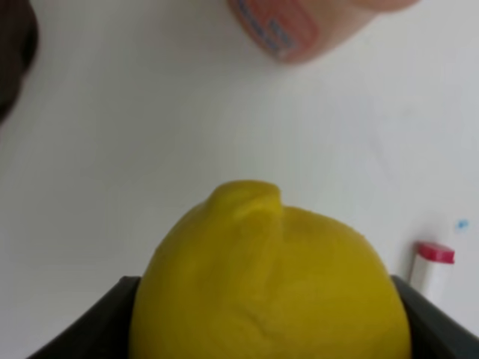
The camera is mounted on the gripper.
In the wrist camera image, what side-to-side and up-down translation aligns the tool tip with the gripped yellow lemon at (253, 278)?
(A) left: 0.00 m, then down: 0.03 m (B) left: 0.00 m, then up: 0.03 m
B
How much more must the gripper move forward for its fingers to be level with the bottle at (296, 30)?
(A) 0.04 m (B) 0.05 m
A
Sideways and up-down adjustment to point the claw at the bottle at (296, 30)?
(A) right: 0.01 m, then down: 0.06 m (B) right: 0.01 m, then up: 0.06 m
B
